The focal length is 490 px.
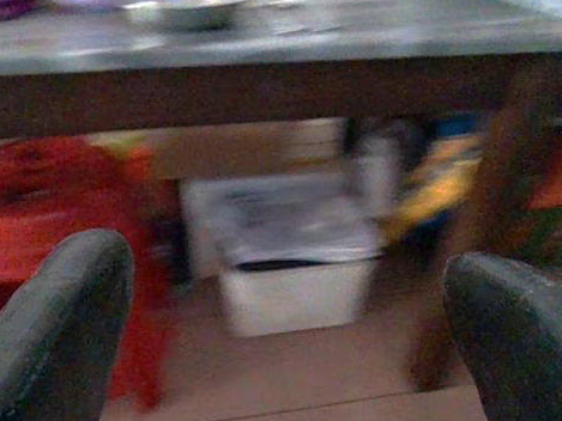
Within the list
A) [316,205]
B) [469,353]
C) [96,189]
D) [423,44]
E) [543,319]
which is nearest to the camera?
[543,319]

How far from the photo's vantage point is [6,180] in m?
0.803

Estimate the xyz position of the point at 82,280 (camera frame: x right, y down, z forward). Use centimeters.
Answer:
(-3.2, 1.1, 7.5)

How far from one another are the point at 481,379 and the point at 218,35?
19.65 inches

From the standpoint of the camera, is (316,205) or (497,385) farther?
(316,205)

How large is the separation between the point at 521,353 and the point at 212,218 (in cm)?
98.2

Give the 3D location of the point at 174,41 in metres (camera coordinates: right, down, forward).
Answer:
(-0.111, -0.176, 0.507)

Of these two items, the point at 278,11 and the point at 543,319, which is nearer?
the point at 543,319

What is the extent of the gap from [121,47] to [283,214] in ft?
1.946

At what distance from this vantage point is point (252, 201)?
42.07 inches

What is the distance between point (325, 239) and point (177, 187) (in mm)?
381

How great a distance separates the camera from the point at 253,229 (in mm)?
989

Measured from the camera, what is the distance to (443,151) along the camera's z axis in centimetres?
98.6

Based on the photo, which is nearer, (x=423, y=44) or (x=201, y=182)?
(x=423, y=44)

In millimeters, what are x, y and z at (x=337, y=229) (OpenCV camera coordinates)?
(115, 38, 995)

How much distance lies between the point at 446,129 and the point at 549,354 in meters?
1.031

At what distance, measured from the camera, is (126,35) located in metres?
0.517

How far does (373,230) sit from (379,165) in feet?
0.548

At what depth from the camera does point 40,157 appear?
2.815 feet

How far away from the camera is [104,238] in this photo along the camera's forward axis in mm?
92

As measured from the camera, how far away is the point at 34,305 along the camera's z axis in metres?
0.068

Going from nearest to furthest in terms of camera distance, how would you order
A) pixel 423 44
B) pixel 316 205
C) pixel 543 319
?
pixel 543 319
pixel 423 44
pixel 316 205

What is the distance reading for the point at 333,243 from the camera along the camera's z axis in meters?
0.966
